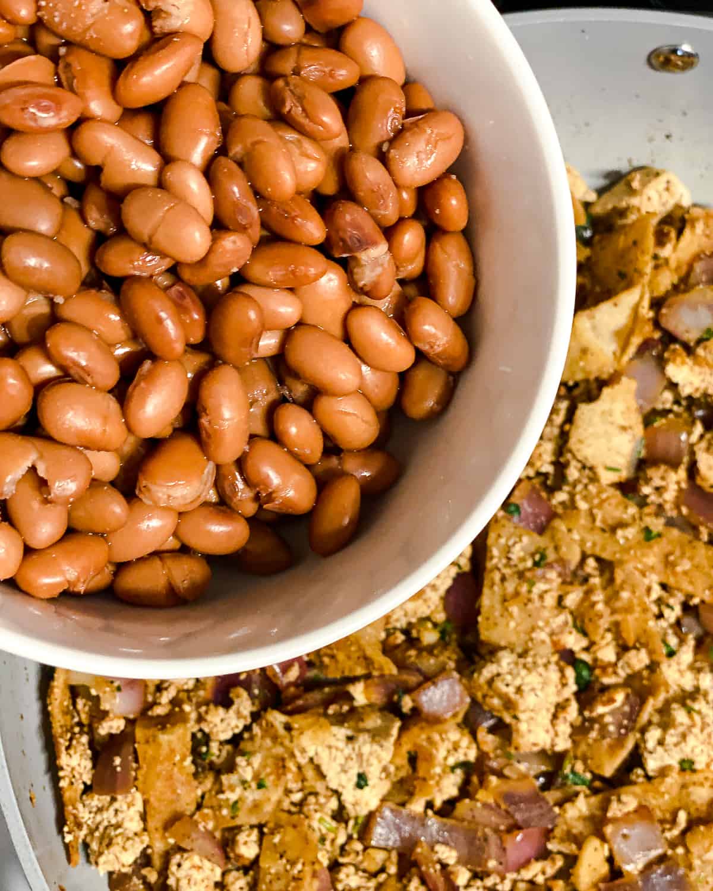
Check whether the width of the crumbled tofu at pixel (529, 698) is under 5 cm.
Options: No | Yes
Yes
